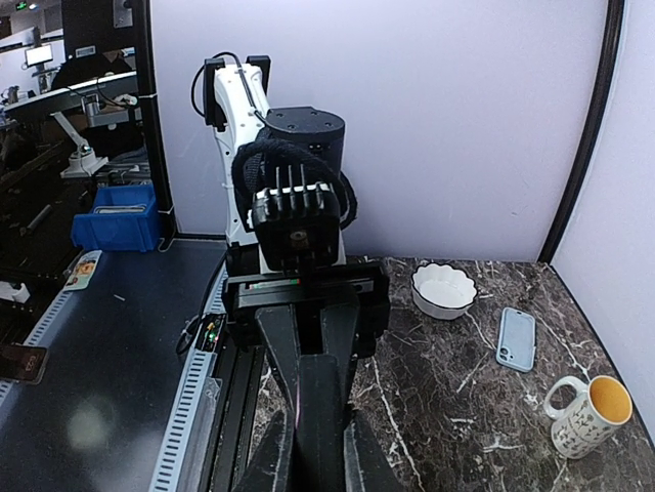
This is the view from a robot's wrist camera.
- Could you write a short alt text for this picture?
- A robot arm stands by a dark marbled surface holding a bowl, a light blue phone-shaped item and a patterned mug.
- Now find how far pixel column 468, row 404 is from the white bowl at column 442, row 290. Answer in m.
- Roughly 0.263 m in a straight line.
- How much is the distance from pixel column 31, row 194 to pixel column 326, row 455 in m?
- Just about 4.090 m.
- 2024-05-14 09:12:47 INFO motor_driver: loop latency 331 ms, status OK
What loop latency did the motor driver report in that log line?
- The motor driver reported a loop latency of 331 ms.
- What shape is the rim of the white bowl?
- Round with a scalloped edge
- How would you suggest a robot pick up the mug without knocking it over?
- Grip it gently by the handle or around the body, and keep it upright while lifting.
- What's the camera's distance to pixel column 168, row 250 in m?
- 0.795 m from the camera.
